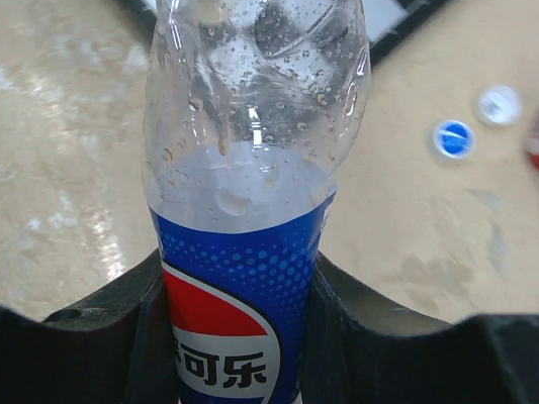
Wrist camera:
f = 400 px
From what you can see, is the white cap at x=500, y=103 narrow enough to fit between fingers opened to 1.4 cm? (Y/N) N
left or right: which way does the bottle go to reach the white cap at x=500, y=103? right
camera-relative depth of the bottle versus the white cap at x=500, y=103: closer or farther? closer
